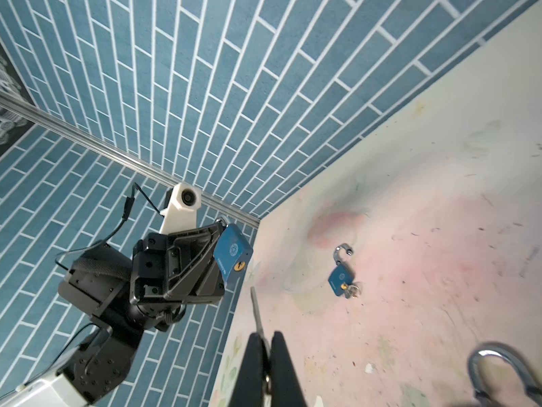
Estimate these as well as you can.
Prompt: What's the camera's distance to pixel (105,212)? Round it. Write numbers in words.
Response: seventy-four centimetres

Prompt: how far away is pixel (308,74) from the camera in this shot
Round it. Write numbers in words.
Response: forty-four centimetres

Prompt: Compare the depth of pixel (377,380) and pixel (371,127); which is closer to the camera?
Response: pixel (377,380)

Prompt: Tell me which of pixel (9,89) and pixel (452,201) is more distant from the lens.
Response: pixel (9,89)

Prompt: What's the range from the camera to pixel (493,24)? Round it. Write numbers in words.
Response: thirty-three centimetres

Prompt: Give me the direct distance from pixel (9,89) to pixel (377,380). Round it. Write numbers in words.
Response: one hundred fourteen centimetres

Prompt: How far is pixel (105,212) to pixel (493,24)? Round it. Write numbers in words.
Response: ninety-seven centimetres

